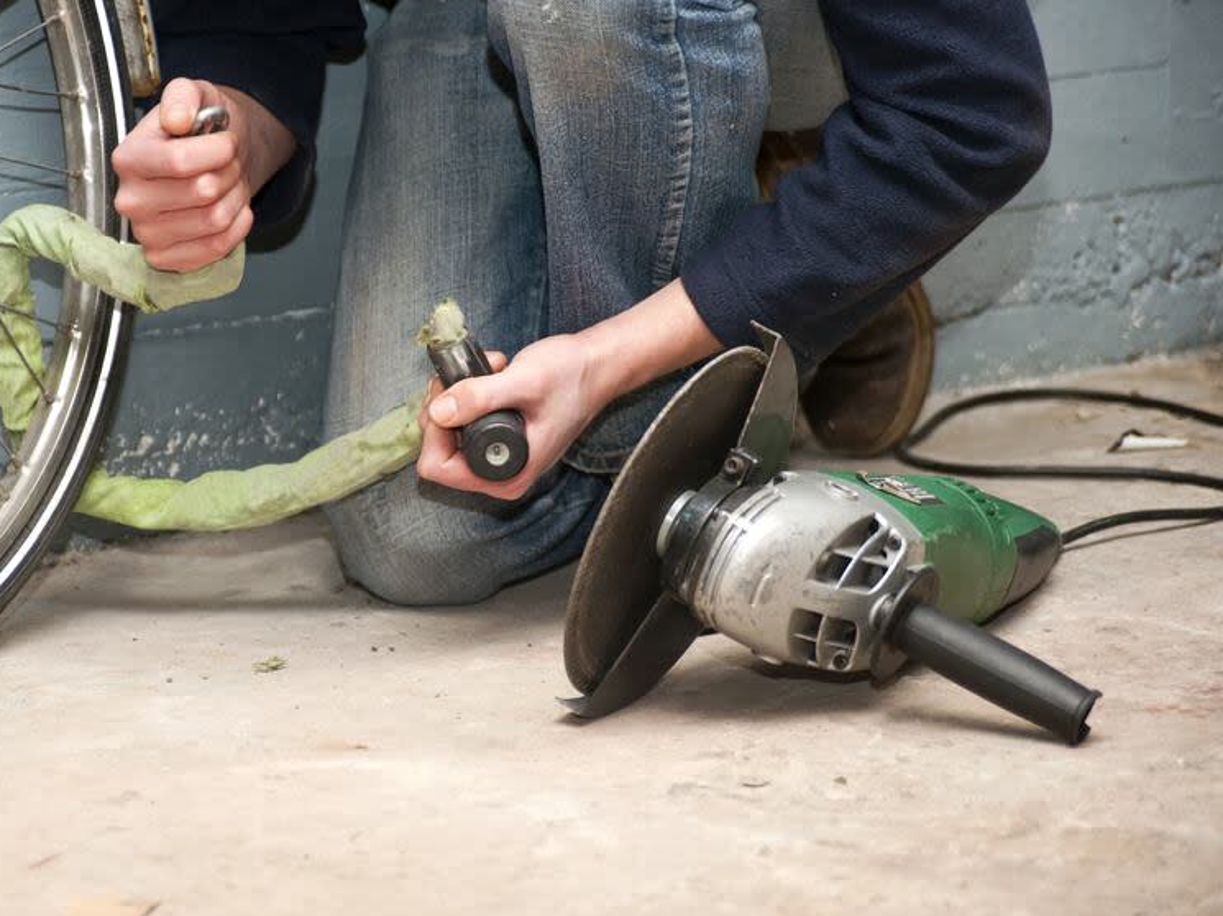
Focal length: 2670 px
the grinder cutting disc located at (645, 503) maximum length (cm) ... 22.6
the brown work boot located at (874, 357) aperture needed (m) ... 0.105
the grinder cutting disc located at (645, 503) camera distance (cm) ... 142.6
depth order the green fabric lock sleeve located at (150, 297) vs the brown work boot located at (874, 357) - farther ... brown work boot
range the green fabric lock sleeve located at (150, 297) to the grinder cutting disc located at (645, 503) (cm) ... 33.0
